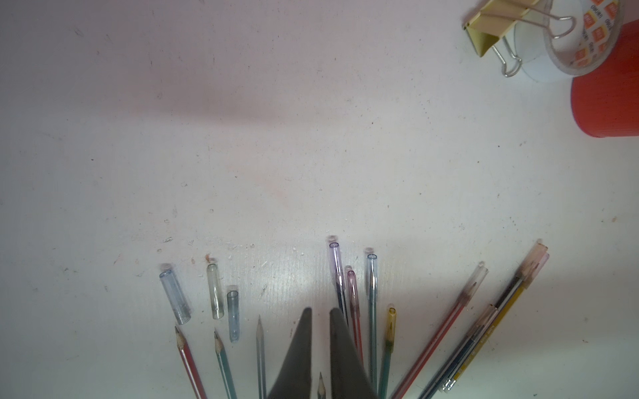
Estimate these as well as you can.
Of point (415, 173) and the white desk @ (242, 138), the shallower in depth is the white desk @ (242, 138).
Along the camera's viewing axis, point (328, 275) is 22.6 cm out.
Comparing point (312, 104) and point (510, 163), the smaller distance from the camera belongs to point (312, 104).
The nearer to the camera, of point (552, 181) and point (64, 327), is point (64, 327).
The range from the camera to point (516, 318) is 28.5 cm.
